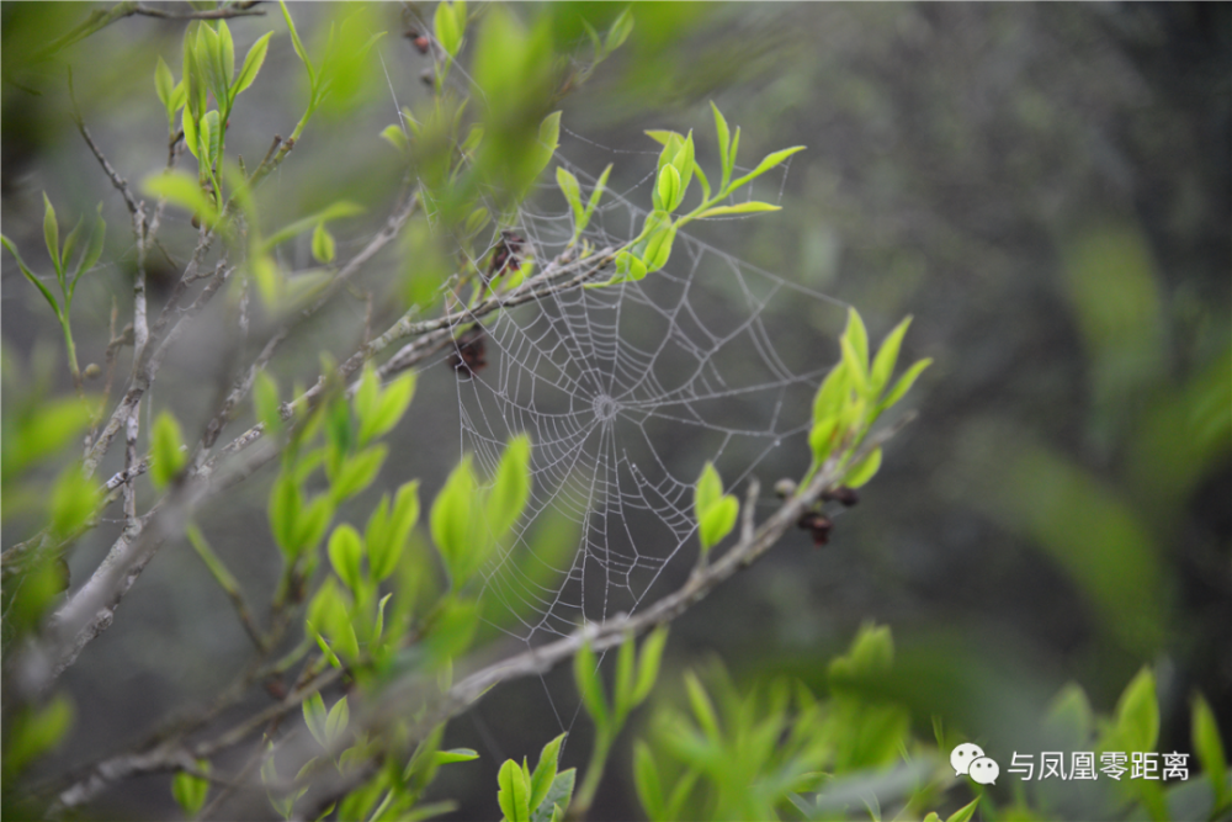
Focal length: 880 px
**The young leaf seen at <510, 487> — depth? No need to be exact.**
11 in

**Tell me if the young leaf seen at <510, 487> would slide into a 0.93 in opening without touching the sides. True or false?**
true

